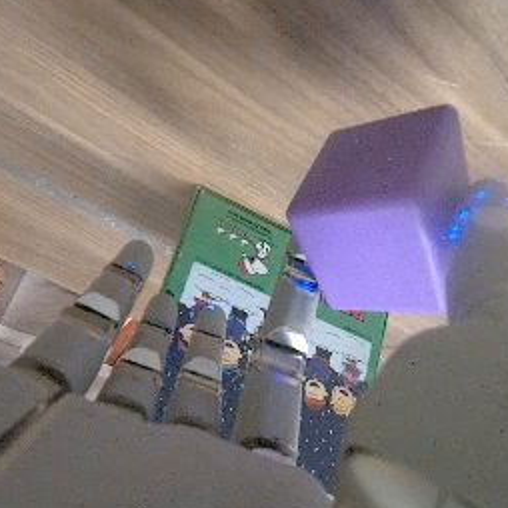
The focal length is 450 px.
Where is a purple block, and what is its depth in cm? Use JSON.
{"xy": [379, 193], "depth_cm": 11.3}
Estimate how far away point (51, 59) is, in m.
0.230
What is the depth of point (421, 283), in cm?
12.3
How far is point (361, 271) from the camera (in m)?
0.129
